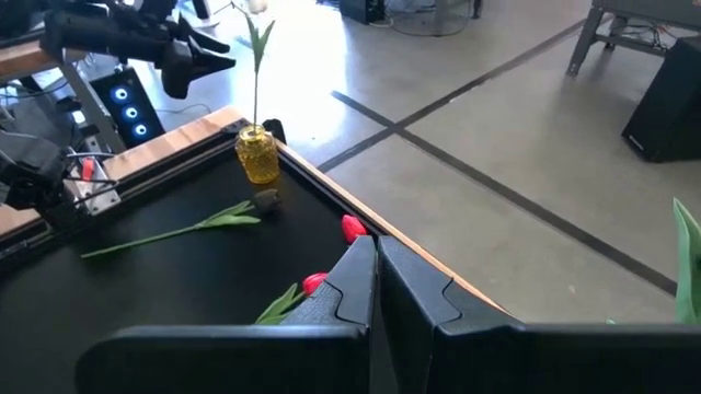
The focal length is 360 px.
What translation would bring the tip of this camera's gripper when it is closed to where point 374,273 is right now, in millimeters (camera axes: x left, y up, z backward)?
(5, 1, 29)

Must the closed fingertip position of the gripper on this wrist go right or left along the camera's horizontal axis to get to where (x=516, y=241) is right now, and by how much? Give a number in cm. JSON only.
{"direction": "right", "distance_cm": 72.5}

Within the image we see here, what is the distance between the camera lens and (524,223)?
1.619 meters

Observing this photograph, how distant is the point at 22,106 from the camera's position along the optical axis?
2283 millimetres

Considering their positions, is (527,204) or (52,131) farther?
(52,131)

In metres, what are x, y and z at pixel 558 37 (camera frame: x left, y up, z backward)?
(-1.742, 1.294, -2.930)

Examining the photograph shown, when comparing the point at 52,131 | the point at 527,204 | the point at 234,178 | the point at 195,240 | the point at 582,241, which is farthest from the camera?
the point at 52,131

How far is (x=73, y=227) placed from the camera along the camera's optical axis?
61.1 cm

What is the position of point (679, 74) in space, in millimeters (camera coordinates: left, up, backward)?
(-1515, 541, -1613)

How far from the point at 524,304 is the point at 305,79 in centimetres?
214.9

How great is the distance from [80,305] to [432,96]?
2292 mm

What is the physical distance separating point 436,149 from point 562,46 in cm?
171.6

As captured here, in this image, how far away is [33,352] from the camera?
0.471 metres

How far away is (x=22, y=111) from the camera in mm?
2241

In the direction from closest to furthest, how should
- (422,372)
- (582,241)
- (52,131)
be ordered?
1. (422,372)
2. (582,241)
3. (52,131)

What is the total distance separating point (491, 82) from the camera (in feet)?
8.205

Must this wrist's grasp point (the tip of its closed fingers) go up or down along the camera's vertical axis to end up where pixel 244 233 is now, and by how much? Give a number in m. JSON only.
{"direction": "down", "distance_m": 0.049}

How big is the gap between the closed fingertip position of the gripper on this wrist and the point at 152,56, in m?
0.482

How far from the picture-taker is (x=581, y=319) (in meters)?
1.288

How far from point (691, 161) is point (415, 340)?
8.182 ft

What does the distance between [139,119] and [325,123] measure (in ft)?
3.568

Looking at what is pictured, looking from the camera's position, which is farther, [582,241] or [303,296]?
[582,241]

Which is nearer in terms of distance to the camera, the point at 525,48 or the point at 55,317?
the point at 55,317

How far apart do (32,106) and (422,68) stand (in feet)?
8.755

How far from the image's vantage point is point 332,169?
1973 mm

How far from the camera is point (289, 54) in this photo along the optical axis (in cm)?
307.1

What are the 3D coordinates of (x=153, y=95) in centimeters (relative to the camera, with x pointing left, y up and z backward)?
(144.8, 72.8, -263.6)
